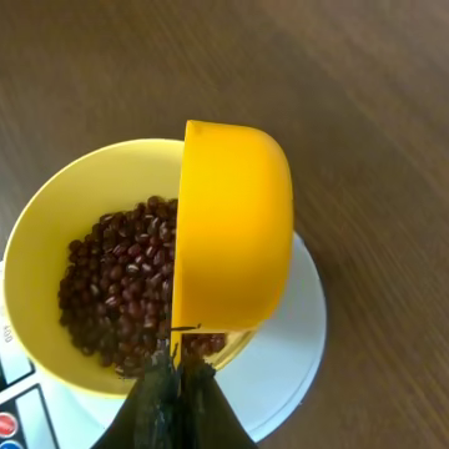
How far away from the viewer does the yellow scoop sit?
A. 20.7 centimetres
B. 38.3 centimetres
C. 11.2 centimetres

C

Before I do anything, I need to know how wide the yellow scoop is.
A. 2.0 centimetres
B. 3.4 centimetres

B

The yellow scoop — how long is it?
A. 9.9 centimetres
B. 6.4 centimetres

B

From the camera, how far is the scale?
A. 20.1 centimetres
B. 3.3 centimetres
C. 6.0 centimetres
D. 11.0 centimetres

A

